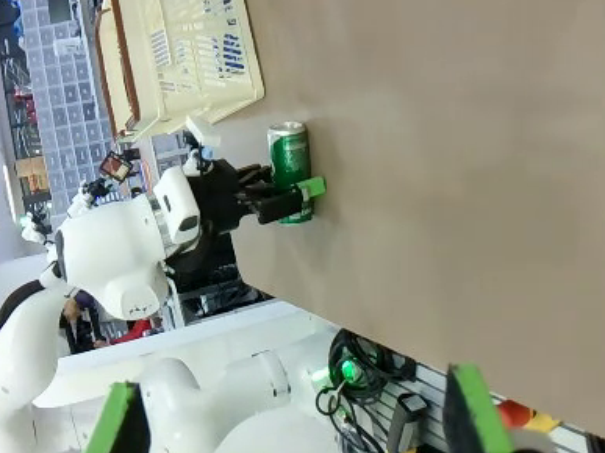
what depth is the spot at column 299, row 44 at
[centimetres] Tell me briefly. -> Measured from the camera, the spot at column 299, row 44 is 67.9cm away.
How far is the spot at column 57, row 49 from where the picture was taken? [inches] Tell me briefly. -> From the lens, the spot at column 57, row 49 is about 215.9in away.
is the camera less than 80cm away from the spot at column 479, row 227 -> yes
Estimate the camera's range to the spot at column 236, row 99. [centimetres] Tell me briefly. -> The z-distance from the camera to the spot at column 236, row 99 is 82.8cm.
